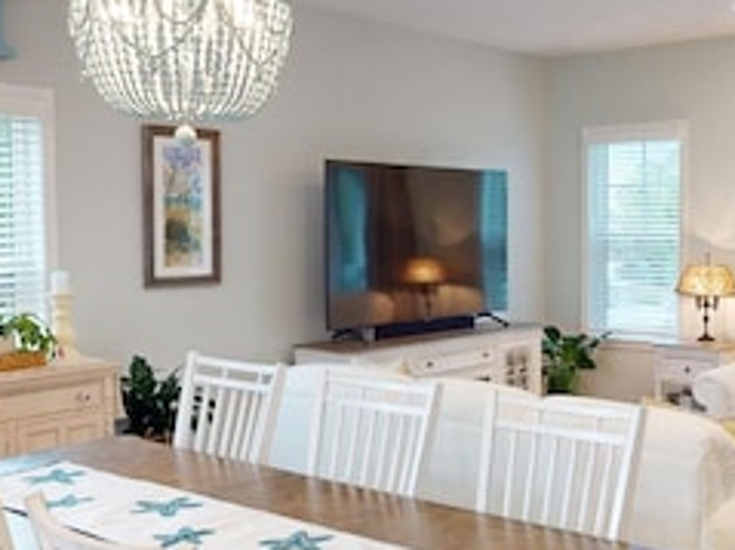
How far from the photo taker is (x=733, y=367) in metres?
5.66

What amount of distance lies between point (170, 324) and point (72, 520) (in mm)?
2766

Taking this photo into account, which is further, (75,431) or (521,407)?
(75,431)

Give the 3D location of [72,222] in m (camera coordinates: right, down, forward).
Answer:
(-1.34, -0.24, 4.95)

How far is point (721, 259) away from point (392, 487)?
4469 millimetres

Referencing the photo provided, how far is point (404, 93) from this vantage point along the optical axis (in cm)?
654

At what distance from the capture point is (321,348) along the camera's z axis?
582cm

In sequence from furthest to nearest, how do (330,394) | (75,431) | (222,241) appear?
(222,241), (75,431), (330,394)

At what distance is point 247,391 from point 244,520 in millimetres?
920

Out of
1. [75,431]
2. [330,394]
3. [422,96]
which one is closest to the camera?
[330,394]

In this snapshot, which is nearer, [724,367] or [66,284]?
[66,284]

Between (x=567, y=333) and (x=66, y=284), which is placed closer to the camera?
(x=66, y=284)

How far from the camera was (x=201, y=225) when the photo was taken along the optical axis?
5456mm

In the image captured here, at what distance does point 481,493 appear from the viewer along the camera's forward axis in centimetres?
266

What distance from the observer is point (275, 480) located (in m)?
2.94

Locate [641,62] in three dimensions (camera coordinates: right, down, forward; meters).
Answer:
(1.94, -1.50, 7.06)

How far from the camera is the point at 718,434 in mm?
2936

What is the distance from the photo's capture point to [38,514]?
1.72 m

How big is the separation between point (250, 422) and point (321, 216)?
2781mm

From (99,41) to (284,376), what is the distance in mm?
1271

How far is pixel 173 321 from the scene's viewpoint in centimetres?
539

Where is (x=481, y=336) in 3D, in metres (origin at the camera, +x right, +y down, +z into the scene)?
(0.74, 0.39, 6.48)

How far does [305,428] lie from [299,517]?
1167mm
